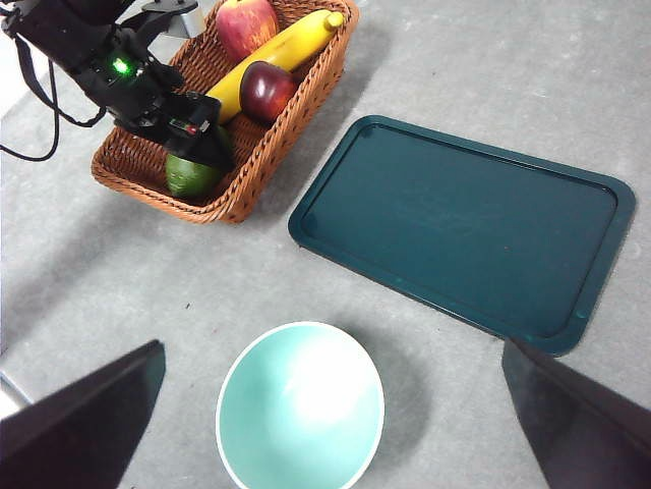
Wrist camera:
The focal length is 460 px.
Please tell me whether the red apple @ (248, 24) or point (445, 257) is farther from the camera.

The more distant is the red apple @ (248, 24).

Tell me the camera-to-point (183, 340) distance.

I'd estimate 42.8 centimetres.

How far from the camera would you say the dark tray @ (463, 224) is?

The camera is 40.2 centimetres from the dark tray @ (463, 224).

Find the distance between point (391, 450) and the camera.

Its depth is about 33.9 centimetres.

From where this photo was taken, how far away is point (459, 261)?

That's 38.8 centimetres.

